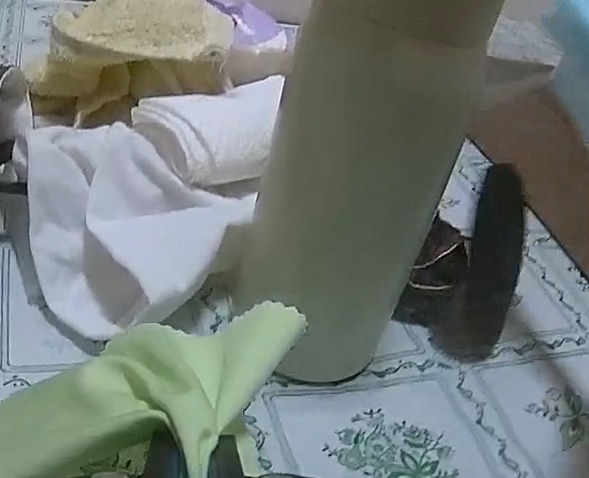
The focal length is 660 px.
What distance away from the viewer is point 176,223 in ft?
0.858

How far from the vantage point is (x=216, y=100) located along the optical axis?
1.026 feet

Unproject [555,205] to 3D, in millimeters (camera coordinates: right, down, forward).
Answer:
(168, -23, 402)

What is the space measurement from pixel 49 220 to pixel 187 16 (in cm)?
14.3

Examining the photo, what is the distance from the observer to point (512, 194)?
291 mm

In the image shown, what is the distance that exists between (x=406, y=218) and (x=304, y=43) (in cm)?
6.8

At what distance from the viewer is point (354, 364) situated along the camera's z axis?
10.42 inches

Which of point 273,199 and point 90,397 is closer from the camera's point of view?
point 90,397

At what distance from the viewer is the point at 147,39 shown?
32.1 centimetres

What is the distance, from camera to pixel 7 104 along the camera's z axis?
0.867 feet

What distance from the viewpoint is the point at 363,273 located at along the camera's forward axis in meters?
0.236

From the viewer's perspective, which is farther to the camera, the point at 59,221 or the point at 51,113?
the point at 51,113

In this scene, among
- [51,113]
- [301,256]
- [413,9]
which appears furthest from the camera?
[51,113]

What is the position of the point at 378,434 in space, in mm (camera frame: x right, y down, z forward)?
(33, 74, 246)

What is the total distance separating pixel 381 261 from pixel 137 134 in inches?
4.85

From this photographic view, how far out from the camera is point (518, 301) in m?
0.338

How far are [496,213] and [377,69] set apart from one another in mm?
121

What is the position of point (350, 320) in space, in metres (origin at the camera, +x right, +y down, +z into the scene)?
(0.021, 0.030, 0.248)

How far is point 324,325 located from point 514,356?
4.37 inches

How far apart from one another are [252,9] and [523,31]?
1.761 ft

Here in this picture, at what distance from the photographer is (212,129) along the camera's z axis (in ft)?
0.955

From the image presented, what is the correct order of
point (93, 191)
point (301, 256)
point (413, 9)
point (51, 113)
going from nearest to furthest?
point (413, 9)
point (301, 256)
point (93, 191)
point (51, 113)

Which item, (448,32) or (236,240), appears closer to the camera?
(448,32)
